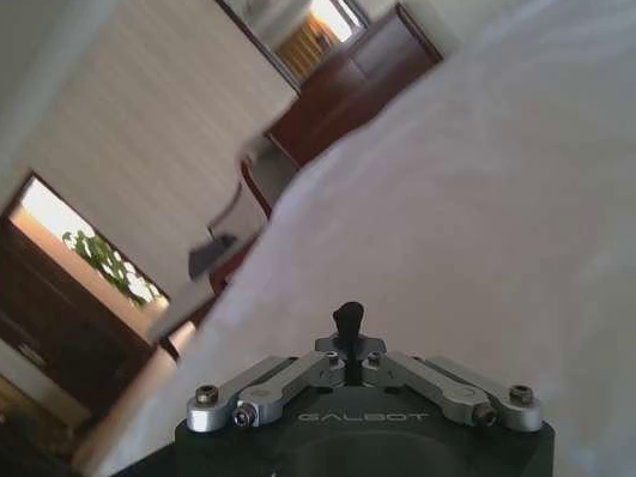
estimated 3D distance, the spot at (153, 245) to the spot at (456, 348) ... 4.28 metres
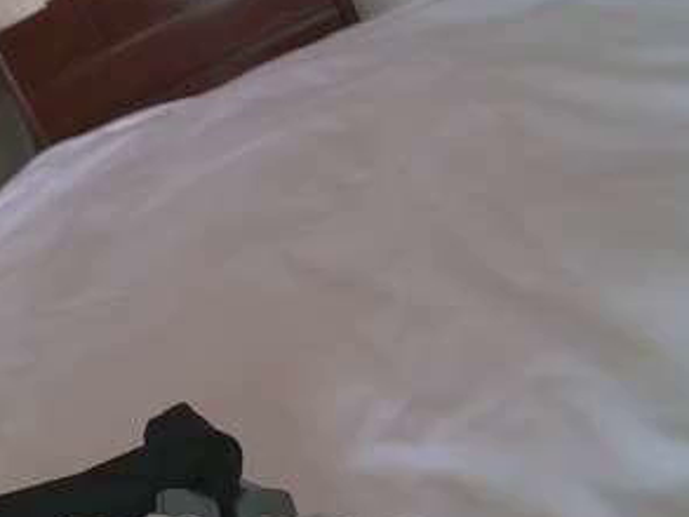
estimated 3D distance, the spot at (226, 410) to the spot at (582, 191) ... 0.25 metres
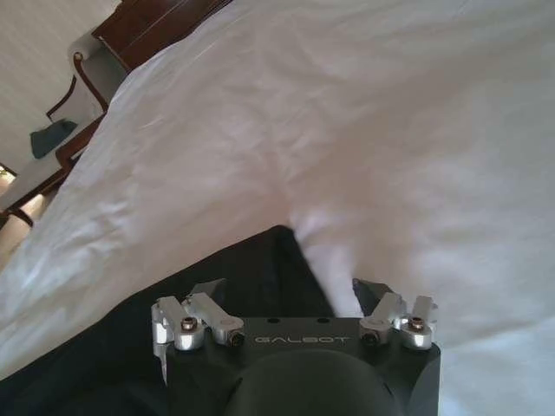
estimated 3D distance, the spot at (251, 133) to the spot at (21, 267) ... 0.52 metres
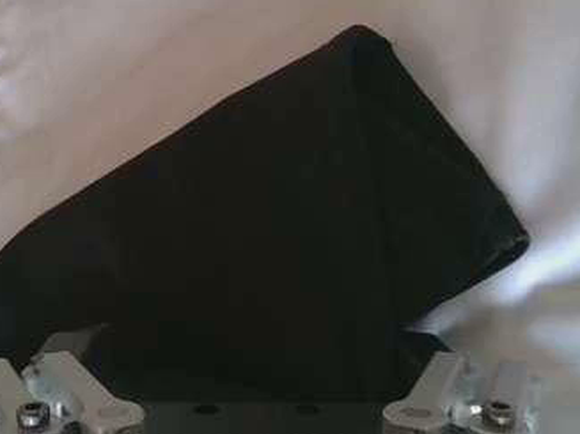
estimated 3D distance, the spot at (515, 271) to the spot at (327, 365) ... 0.06 metres
